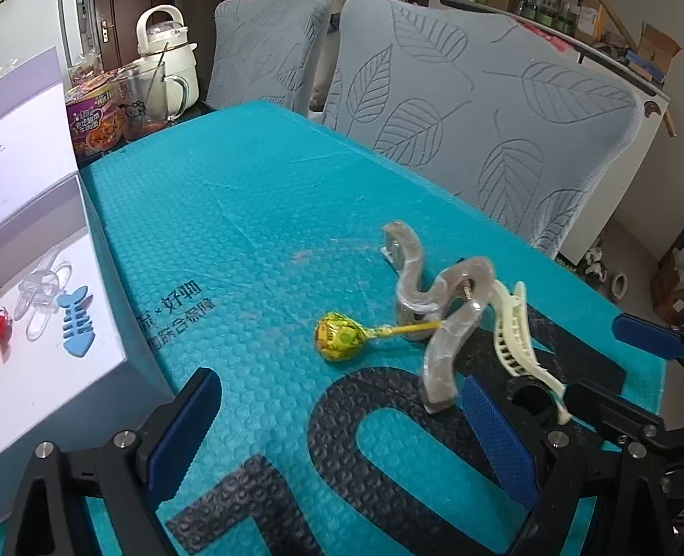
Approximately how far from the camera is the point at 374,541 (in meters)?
0.12

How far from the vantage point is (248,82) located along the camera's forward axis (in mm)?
637

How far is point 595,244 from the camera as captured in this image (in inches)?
51.05

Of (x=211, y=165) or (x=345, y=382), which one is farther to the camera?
(x=211, y=165)

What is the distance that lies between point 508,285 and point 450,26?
381 millimetres

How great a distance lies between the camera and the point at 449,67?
1.135ft

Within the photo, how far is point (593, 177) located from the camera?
276mm

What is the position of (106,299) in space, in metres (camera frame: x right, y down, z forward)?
(-0.117, 0.010, 0.128)

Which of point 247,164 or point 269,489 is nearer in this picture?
point 269,489

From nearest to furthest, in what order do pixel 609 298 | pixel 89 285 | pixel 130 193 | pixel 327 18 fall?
pixel 89 285 < pixel 130 193 < pixel 327 18 < pixel 609 298

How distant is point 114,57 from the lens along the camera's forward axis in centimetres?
214.0

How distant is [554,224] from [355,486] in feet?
1.20

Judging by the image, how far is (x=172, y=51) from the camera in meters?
0.34

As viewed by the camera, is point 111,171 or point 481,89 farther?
point 481,89

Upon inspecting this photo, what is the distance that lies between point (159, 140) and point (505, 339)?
0.41 meters

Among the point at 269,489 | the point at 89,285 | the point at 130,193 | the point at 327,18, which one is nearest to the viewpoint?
the point at 269,489

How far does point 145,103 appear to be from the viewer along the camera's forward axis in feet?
1.09

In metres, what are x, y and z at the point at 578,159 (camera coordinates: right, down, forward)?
(0.278, -0.139, 0.281)

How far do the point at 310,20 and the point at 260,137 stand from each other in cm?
36.2

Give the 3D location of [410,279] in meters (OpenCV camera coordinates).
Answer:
(0.039, 0.001, 0.180)

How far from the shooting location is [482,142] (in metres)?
0.35

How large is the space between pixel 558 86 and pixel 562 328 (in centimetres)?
29.8
